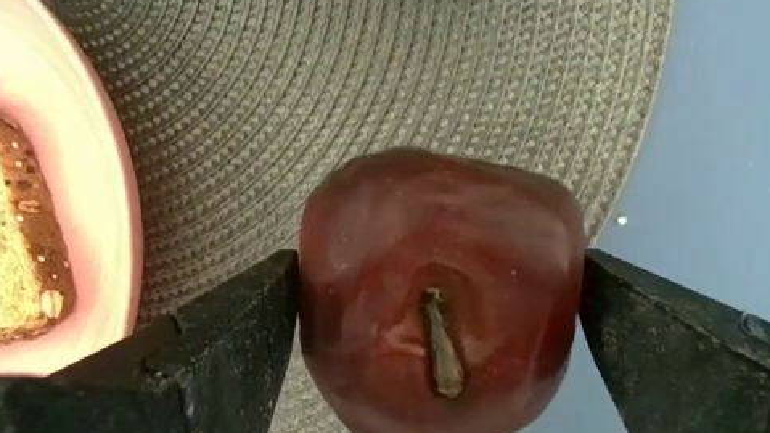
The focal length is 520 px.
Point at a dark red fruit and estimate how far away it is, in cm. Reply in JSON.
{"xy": [441, 308], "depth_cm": 8.9}
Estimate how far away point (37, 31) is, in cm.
14.8
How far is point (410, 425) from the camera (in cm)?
9.2
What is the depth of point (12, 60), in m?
0.16
